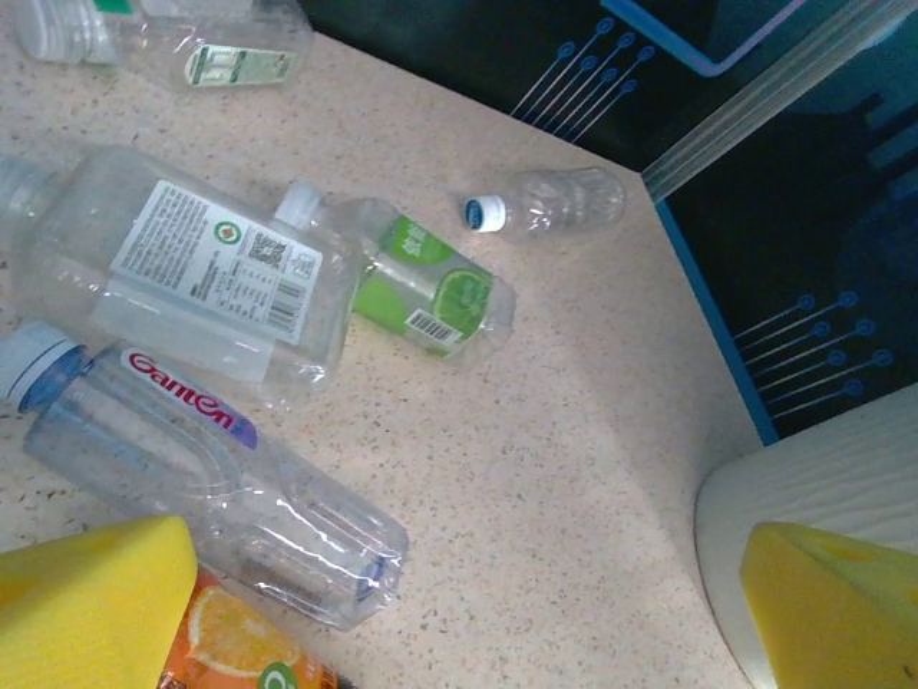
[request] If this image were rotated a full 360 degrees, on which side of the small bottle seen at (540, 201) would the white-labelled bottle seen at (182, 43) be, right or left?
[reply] Left.
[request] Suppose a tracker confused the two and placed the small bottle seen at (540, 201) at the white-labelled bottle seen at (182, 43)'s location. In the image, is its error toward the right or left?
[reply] Left.
